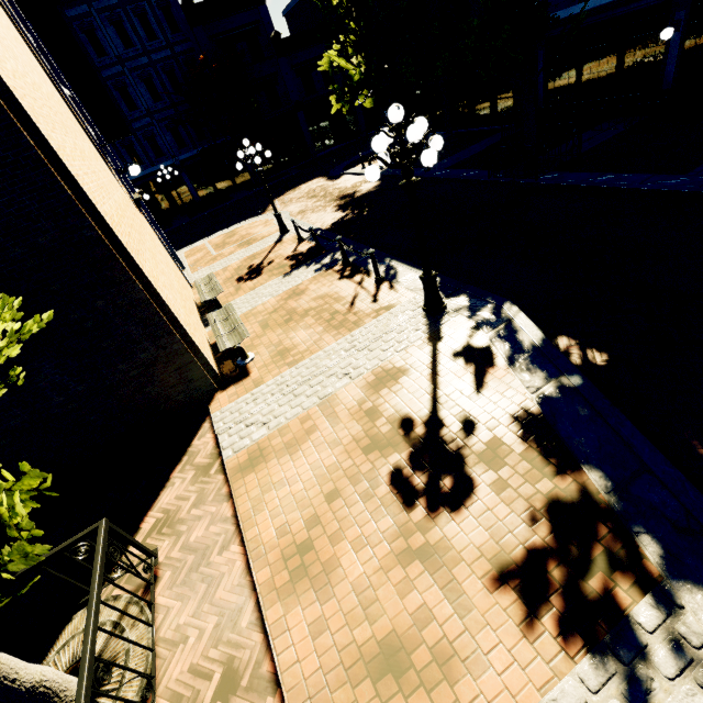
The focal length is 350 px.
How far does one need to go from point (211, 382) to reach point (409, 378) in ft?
13.8

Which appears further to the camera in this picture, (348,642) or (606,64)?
(606,64)

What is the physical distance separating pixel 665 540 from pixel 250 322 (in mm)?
8929

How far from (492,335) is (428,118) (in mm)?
21645

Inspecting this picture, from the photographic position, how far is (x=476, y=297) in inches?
287

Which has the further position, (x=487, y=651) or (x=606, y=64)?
(x=606, y=64)

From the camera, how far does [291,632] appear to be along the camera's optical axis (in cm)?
370

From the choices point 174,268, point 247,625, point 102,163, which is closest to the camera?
point 247,625

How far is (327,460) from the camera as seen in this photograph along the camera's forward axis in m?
5.26

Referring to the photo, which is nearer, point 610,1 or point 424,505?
point 424,505

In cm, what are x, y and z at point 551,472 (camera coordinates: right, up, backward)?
(236, -143, -413)

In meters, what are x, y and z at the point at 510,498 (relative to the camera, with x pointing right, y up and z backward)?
(1.83, -1.69, -4.06)

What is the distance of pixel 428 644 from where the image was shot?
3.29m

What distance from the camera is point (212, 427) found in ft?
22.6

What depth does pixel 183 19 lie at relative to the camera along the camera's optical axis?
2369 cm

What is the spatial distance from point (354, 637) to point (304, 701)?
25.6 inches

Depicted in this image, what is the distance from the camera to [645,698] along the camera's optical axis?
2643 mm

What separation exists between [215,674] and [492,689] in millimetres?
2794

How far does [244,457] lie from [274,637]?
2.65m

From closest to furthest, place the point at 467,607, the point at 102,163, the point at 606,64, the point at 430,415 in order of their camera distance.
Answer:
1. the point at 467,607
2. the point at 430,415
3. the point at 102,163
4. the point at 606,64

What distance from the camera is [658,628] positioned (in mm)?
2895

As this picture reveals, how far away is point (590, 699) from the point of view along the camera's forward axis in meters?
2.72

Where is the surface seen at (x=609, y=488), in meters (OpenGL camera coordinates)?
(2.79, -1.48, -3.80)
